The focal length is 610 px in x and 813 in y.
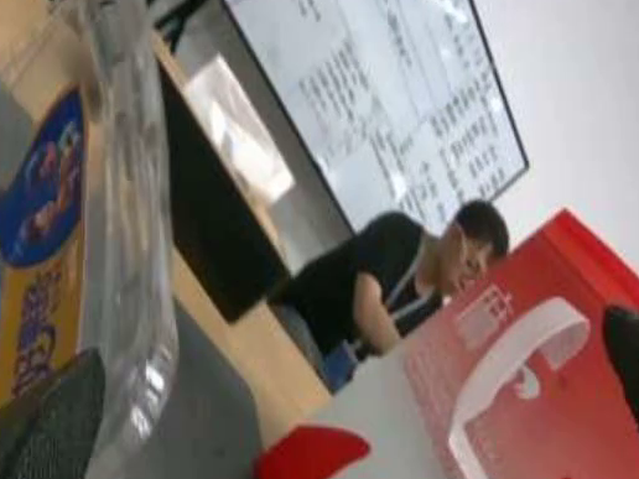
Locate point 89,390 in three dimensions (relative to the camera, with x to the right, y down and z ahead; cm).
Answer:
(-4.4, 2.2, 11.1)

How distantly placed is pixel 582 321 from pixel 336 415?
183 mm

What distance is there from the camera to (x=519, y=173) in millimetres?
2998

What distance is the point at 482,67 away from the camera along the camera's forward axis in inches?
111.43

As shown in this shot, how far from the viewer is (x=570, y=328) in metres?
0.365

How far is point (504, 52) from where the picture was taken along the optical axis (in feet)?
9.323

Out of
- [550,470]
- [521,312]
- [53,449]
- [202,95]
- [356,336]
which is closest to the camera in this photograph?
[53,449]

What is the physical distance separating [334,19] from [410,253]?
109.1 centimetres

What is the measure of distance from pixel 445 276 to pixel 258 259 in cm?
136.6

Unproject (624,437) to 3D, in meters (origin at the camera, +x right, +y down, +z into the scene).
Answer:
(0.162, 0.079, 0.319)

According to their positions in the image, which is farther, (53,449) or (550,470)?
(550,470)

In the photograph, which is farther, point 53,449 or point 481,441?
point 481,441

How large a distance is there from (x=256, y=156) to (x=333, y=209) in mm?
2498

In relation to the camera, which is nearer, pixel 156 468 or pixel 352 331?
pixel 156 468

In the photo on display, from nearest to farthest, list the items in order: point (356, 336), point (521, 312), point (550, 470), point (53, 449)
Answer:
point (53, 449), point (550, 470), point (521, 312), point (356, 336)

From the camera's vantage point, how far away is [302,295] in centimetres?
191.9

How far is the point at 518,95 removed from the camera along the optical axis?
2898 mm

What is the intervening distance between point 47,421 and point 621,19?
3.216 meters

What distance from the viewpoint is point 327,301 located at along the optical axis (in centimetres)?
190.2

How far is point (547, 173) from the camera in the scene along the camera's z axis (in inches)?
118.65

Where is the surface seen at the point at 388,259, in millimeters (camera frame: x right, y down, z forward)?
(216, 51, 1914)

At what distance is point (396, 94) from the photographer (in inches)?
110.92
